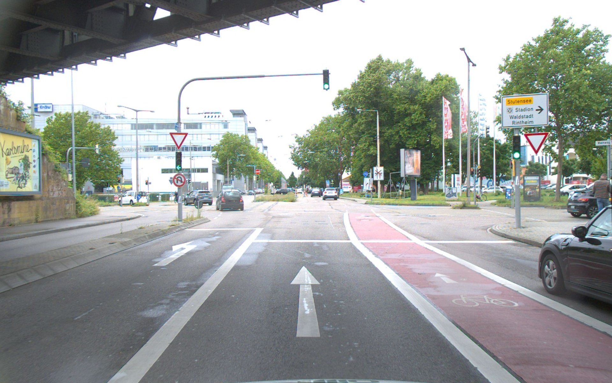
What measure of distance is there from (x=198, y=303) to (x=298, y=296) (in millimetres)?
1452

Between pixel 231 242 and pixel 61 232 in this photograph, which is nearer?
pixel 231 242

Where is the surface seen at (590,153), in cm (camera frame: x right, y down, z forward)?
(2863, -340, 5281)

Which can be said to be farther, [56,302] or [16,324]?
[56,302]

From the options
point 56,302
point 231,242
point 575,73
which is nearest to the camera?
point 56,302

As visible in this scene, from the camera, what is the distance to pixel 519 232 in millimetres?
16666

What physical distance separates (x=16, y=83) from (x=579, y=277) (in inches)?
674

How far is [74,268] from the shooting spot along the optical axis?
10.2m

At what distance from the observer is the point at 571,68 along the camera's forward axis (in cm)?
3797

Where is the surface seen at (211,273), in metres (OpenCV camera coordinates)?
(-1.91, 1.55, 9.89)

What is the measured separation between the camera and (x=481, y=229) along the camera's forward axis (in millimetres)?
19541

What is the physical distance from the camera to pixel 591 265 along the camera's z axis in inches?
274

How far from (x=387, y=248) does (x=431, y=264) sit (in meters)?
2.81

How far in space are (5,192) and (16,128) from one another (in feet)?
10.5

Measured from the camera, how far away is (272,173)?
64.4m

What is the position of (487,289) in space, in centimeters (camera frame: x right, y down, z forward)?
(282, 154, 819)

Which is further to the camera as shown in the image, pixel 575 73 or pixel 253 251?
pixel 575 73

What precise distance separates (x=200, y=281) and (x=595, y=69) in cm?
3837

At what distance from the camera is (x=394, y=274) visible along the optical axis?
9637mm

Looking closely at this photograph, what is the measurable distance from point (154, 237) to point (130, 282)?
7636 mm

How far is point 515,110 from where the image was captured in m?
18.4

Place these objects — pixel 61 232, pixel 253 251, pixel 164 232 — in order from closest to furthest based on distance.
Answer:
pixel 253 251, pixel 164 232, pixel 61 232

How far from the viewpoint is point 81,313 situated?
6636 mm
